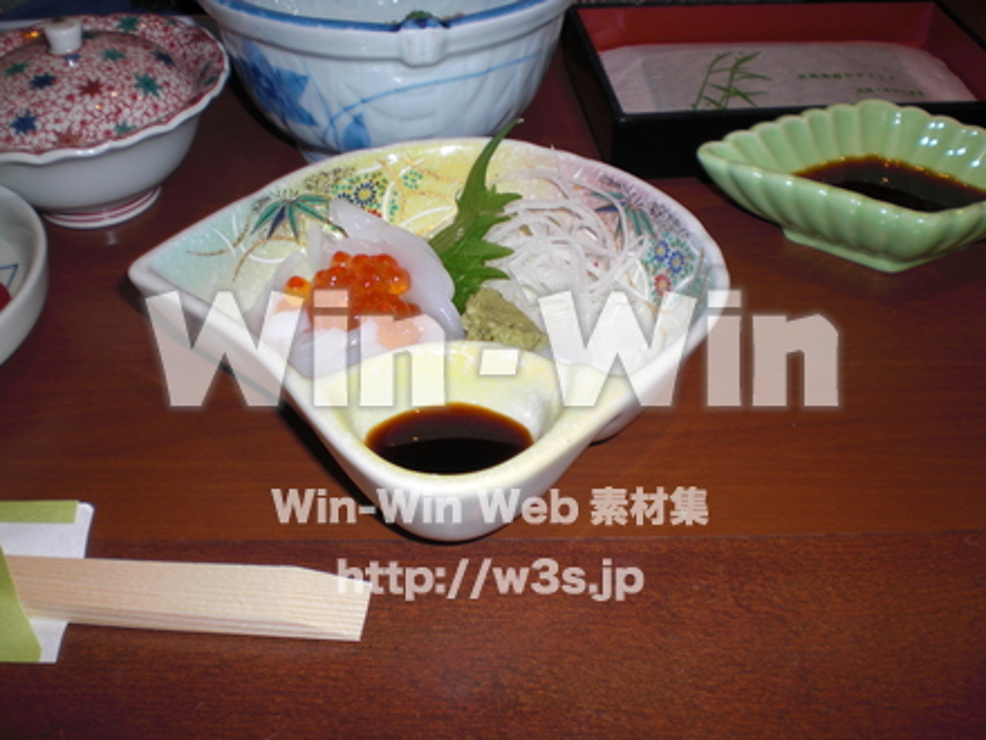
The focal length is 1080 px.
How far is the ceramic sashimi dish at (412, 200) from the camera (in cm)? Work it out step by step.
Edges: (213, 213), (523, 512)
Real size ≈ 14.0 cm
Size in the image = √((523 - 213)² + (512 - 213)²) = 431 px
Depth = focal length × real size / size in the image = 1080 × 14.0 / 431 = 35.1 cm
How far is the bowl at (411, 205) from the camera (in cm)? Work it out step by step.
Edges: (238, 200), (547, 490)
Real size ≈ 13.8 cm
Size in the image = √((547 - 238)² + (490 - 200)²) = 424 px
Depth = focal length × real size / size in the image = 1080 × 13.8 / 424 = 35.2 cm
